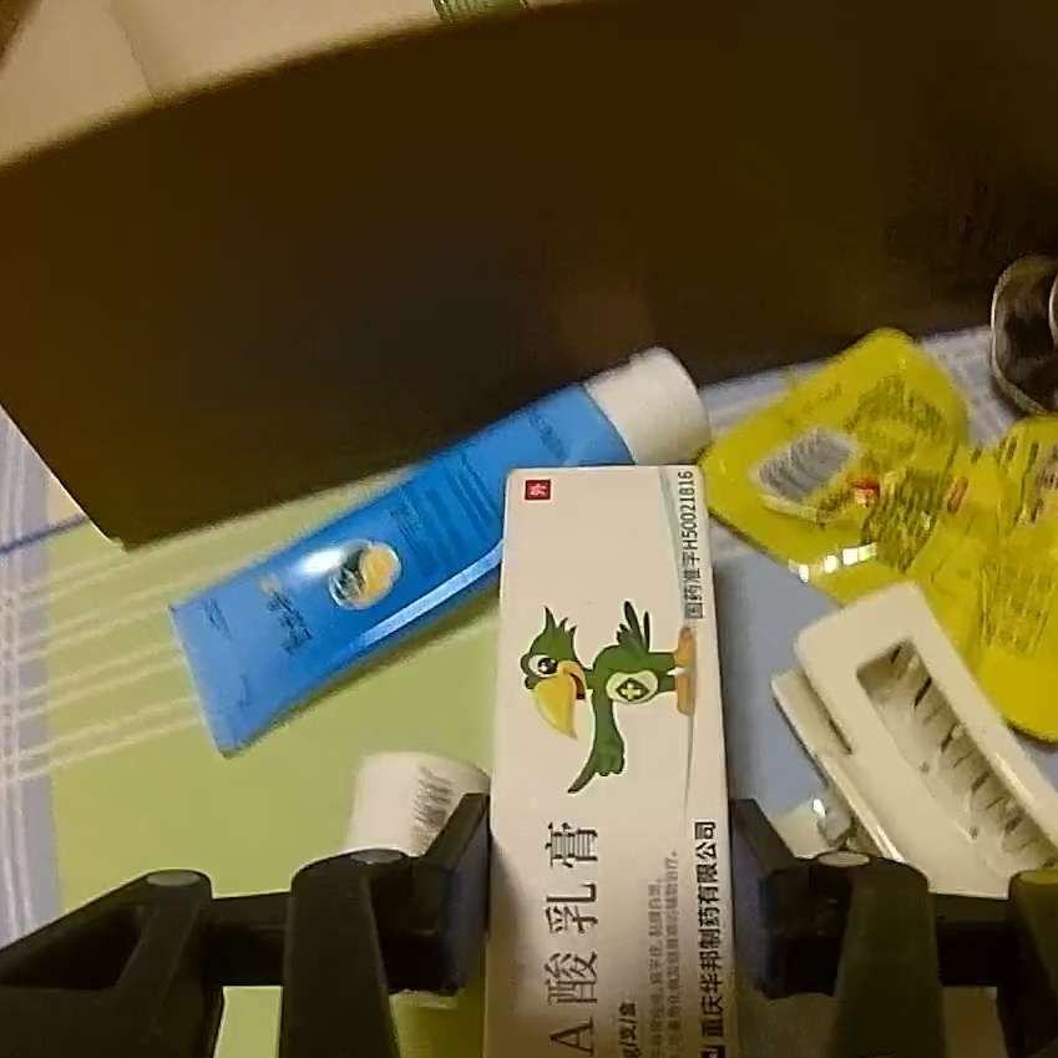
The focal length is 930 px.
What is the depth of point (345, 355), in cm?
20.3
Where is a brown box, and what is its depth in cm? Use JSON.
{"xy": [343, 135], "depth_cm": 15.3}
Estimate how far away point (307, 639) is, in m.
0.213
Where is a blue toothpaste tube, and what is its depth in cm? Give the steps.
Location: (399, 562)
Edges: (195, 684), (684, 370)
Size in the image = √((684 − 195)² + (684 − 370)²) = 581 px
Real size ≈ 14.1 cm
Distance = focal length × real size ÷ size in the image = 930 × 14.1 ÷ 581 = 22.6 cm
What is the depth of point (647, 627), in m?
0.159
